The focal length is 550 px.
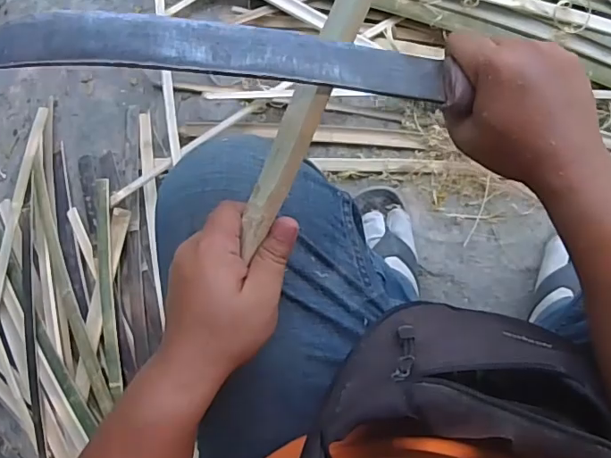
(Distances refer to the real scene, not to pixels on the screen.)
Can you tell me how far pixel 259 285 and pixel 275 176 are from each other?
7.1 cm

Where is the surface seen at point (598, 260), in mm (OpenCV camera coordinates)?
(176, 19, 299)

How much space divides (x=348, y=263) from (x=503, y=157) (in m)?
0.163

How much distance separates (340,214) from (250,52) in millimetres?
187

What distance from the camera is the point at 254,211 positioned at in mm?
366

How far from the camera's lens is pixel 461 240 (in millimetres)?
767

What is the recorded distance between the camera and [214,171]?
423 millimetres

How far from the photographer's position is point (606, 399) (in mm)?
301

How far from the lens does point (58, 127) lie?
2.953 ft

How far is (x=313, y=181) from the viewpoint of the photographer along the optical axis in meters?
0.446

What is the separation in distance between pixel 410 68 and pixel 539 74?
0.081 m

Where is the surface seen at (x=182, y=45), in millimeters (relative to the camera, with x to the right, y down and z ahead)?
(-69, -101, 287)

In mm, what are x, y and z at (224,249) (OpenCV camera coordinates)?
(-53, 14, 359)

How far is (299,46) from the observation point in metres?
0.307

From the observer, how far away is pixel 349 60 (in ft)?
1.041

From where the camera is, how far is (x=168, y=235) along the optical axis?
0.421 m
